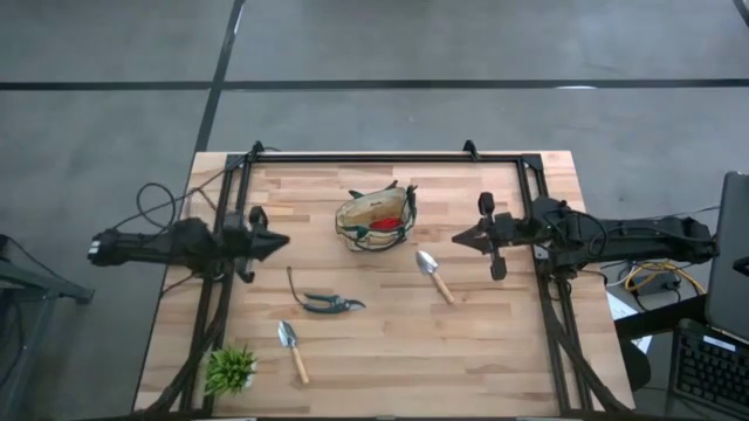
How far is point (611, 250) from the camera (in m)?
0.85
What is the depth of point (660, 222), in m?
0.74
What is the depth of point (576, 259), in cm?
87.9
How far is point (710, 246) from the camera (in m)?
0.74
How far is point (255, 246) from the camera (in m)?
0.80
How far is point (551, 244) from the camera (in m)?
0.94
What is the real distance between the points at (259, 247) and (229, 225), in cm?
7.9
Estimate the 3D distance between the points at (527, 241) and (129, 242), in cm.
87.9
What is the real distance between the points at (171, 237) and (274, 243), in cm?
23.7
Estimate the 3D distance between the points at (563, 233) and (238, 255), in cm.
69.3
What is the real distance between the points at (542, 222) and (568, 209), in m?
0.06
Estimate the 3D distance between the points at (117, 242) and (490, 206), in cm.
83.6
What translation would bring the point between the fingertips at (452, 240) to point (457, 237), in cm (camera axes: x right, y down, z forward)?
0.9, -0.6, -0.6
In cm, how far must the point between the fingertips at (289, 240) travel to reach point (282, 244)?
1.8
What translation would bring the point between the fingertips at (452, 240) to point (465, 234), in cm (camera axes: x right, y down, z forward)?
2.6, -1.4, -1.0
